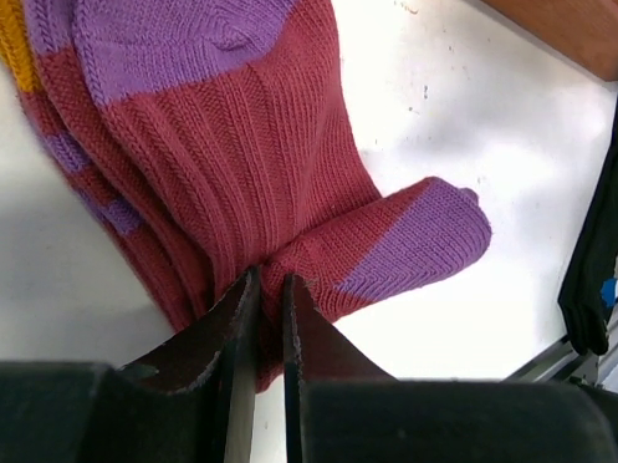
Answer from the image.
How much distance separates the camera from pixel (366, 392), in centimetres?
3.4 centimetres
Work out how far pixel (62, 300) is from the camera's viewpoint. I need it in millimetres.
121 millimetres
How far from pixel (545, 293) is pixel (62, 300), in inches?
14.4 inches
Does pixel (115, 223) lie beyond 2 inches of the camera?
yep
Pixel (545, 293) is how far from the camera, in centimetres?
38.7 centimetres
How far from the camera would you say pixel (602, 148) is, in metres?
0.474 metres
